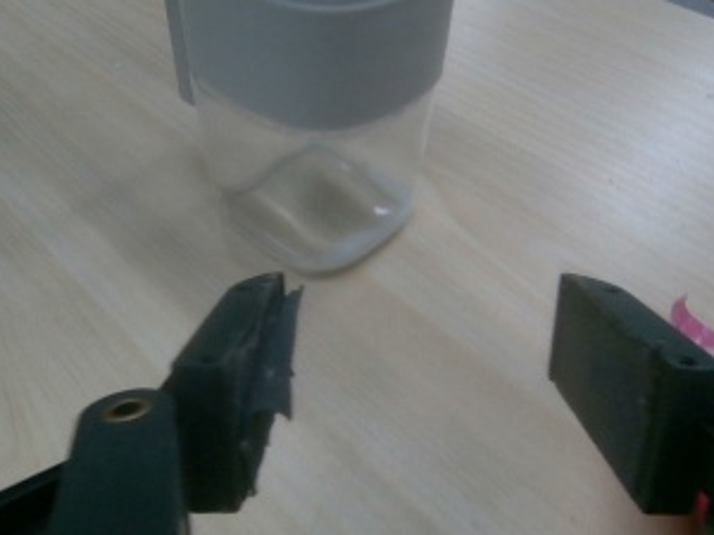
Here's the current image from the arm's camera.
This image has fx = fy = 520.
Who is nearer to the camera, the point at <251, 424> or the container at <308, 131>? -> The point at <251, 424>
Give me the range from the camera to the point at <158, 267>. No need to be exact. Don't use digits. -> Two hundred two millimetres
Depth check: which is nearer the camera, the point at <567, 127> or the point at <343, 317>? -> The point at <343, 317>
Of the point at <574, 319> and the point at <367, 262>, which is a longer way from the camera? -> The point at <367, 262>
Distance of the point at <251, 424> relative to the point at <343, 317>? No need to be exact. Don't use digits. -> One hundred seventeen millimetres
